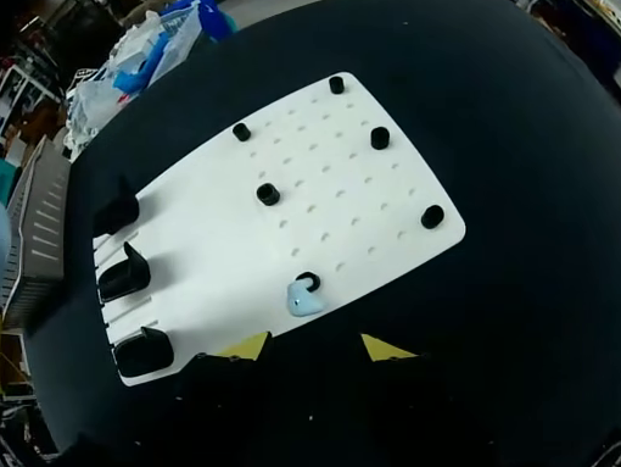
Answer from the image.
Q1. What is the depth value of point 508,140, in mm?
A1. 147 mm.

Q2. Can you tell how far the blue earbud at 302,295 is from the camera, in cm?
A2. 11.4 cm.

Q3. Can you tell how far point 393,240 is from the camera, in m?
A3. 0.143 m.

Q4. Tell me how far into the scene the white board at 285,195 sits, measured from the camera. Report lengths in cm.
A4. 16.3 cm.

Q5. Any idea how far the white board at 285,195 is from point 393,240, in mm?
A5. 73 mm.

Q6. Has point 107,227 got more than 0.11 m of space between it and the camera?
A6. Yes.

